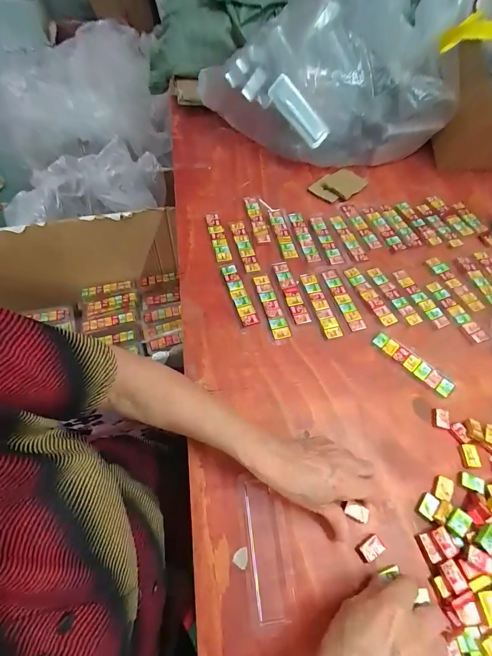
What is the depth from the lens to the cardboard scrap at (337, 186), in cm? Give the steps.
Opposite edges: (307, 189), (367, 182)
Physical size across the view ≈ 12.2 cm
Size in the image = √((367 - 307)² + (189 - 182)²) = 60 px
Focal length ≈ 310 px
Depth = focal length · physical size / size in the image = 310 · 12.2 / 60 = 63.0 cm
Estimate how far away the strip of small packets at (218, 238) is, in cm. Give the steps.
Opposite edges: (211, 213), (225, 263)
Physical size across the view ≈ 9.2 cm
Size in the image = √((225 - 211)² + (263 - 213)²) = 52 px
Depth = focal length · physical size / size in the image = 310 · 9.2 / 52 = 54.8 cm
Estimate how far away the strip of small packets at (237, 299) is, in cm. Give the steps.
Opposite edges: (226, 265), (251, 325)
Physical size across the view ≈ 10.2 cm
Size in the image = √((251 - 226)² + (325 - 265)²) = 65 px
Depth = focal length · physical size / size in the image = 310 · 10.2 / 65 = 48.6 cm
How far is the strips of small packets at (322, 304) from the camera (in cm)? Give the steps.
Opposite edges: (306, 274), (334, 338)
Physical size across the view ≈ 11.0 cm
Size in the image = √((334 - 306)² + (338 - 274)²) = 70 px
Depth = focal length · physical size / size in the image = 310 · 11.0 / 70 = 48.7 cm
